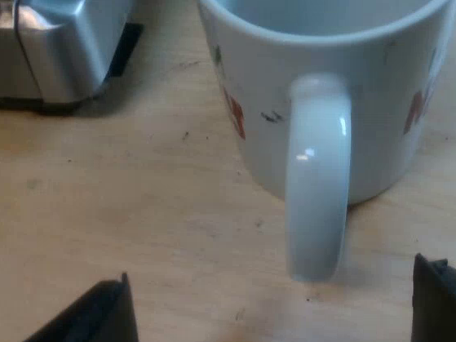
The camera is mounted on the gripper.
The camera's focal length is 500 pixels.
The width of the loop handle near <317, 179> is seventeen millimetres.
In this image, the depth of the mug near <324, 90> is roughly one hundred thirty-four millimetres.
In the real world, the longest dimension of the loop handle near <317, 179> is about sixty millimetres.
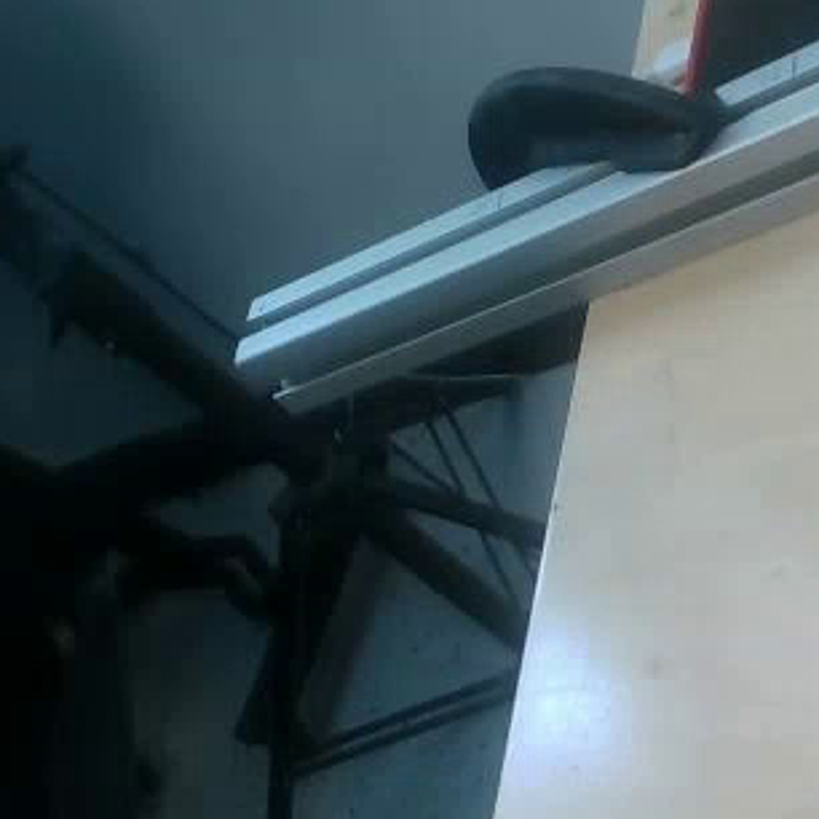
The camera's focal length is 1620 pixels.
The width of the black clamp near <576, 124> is twenty-five millimetres.
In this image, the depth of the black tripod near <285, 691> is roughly one thousand seven hundred four millimetres.
